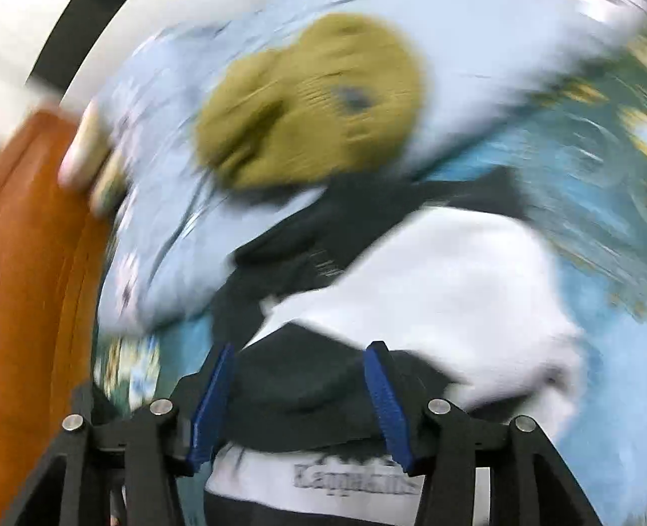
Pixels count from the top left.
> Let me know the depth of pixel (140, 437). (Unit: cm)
5.9cm.
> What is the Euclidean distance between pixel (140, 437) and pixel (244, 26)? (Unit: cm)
127.0cm.
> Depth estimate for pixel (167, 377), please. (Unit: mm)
435mm.
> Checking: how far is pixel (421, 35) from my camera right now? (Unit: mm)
318mm.
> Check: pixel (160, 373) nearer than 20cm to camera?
No.
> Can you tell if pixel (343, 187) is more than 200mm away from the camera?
Yes.
